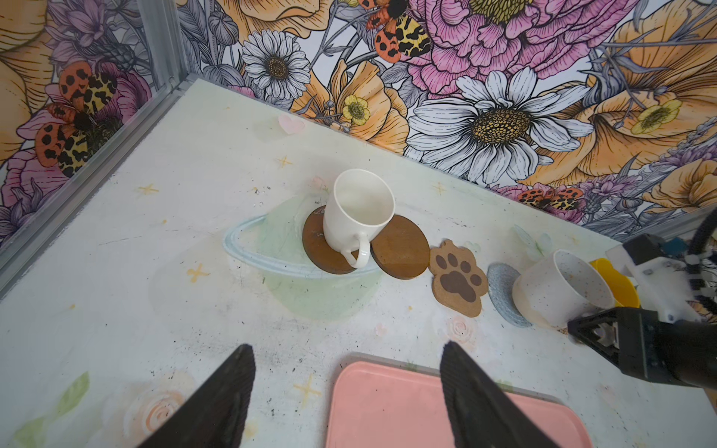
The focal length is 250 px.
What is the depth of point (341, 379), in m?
0.30
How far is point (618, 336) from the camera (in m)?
0.28
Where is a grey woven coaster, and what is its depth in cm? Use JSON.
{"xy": [501, 273], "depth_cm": 47.5}
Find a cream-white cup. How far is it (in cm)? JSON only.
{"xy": [561, 290], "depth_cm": 34.9}
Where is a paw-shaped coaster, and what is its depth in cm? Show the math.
Pixel: (459, 280)
Opposite edges: (429, 264), (486, 291)
Span in the image = √((486 − 429)² + (291 − 264)²) = 63 px
Real span ≈ 11.3 cm
Distance from the camera = focal length × real span / span in the image = 250 × 11.3 / 63 = 44.8 cm
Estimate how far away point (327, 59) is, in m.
0.46
